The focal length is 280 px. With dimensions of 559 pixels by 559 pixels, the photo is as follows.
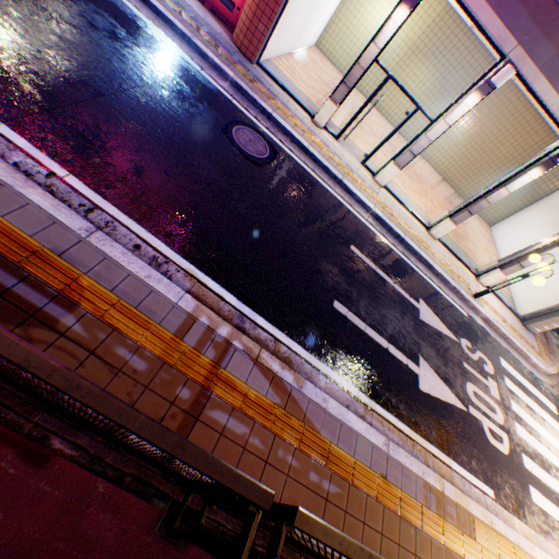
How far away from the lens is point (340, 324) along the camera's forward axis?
573 cm

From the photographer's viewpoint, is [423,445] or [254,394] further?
[423,445]

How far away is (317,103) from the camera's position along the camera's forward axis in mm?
10391

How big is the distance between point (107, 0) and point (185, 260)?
6994 mm

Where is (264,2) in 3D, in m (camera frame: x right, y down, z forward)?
(-0.42, -7.60, 7.66)

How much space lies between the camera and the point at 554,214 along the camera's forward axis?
13547 millimetres

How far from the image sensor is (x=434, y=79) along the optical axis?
13.1 metres

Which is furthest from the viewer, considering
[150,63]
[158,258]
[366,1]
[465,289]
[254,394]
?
[366,1]

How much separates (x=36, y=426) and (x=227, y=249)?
3360 millimetres

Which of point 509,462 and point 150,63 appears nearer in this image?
point 150,63

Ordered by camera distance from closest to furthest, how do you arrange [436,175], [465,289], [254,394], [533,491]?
[254,394], [533,491], [465,289], [436,175]

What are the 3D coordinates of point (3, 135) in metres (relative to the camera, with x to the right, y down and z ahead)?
(-3.72, -1.94, 3.78)

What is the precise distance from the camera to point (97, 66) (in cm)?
533

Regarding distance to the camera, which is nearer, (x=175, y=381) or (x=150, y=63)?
(x=175, y=381)

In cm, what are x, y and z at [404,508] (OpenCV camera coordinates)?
(191, 350, 427)

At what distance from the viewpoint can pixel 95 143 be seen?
4.51 meters

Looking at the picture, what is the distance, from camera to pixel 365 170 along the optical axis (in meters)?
9.89

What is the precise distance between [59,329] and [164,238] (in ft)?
6.33

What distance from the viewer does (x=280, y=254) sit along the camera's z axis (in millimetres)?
5723

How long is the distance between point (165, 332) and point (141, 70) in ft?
19.4

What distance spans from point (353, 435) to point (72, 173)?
5.78 metres

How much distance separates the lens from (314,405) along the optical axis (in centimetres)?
425

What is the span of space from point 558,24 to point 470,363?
8308 mm
